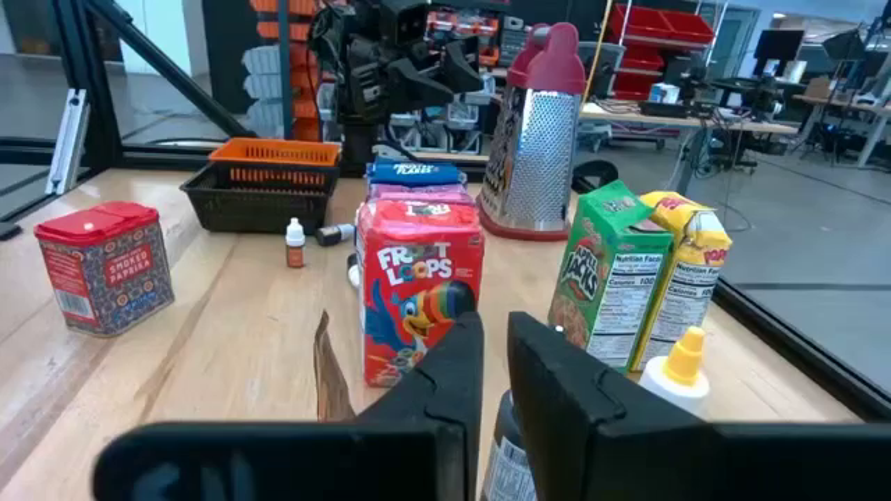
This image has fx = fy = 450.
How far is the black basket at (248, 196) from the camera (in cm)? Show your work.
Physical size ≈ 14.1 cm
Edge pixels: (188, 195), (327, 200)
Apparent size = √((327 − 188)² + (200 − 195)²) = 139 px
Distance = focal length × physical size ÷ apparent size = 450 × 14.1 ÷ 139 = 45.6 cm
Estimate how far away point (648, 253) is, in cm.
29.9
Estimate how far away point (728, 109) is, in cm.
273.1
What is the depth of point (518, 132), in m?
0.524
